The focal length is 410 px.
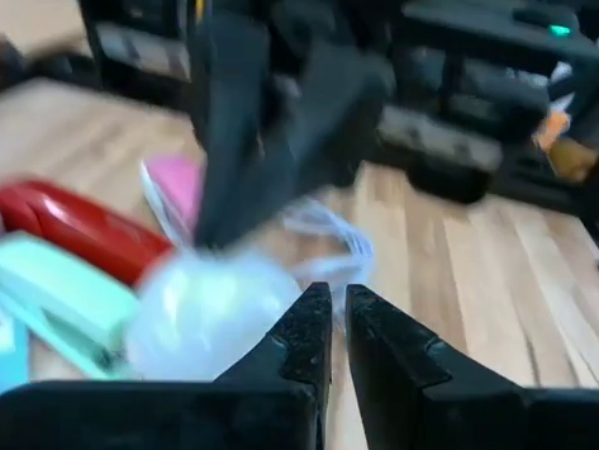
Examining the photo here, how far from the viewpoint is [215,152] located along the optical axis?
118 mm

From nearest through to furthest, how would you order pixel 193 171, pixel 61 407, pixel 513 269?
pixel 61 407, pixel 193 171, pixel 513 269

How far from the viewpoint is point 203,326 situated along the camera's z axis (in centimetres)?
12.4

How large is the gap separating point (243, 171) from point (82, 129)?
41.8 cm

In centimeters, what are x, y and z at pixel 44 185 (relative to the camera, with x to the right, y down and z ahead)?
(-18.0, -2.8, 28.3)

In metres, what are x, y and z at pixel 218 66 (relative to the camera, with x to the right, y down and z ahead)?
(-0.027, -0.052, 0.134)

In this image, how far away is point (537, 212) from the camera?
532 mm

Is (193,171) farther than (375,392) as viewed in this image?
Yes

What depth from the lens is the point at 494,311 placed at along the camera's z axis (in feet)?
1.20

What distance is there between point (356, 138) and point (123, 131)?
40.2cm

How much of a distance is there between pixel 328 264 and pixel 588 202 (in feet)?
1.21

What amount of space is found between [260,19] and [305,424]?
0.15 meters

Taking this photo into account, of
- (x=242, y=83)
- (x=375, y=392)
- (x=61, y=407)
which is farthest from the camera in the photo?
(x=242, y=83)

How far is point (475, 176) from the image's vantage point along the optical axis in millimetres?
177

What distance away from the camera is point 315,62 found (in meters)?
0.14

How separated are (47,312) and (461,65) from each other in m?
0.25

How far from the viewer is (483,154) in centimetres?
15.8

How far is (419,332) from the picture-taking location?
7.5cm

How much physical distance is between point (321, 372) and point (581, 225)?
0.58m

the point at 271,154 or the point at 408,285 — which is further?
the point at 408,285

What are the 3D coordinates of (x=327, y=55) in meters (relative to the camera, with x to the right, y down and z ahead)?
(0.009, -0.055, 0.135)

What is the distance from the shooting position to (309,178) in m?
0.14

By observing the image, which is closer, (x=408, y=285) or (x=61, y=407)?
(x=61, y=407)
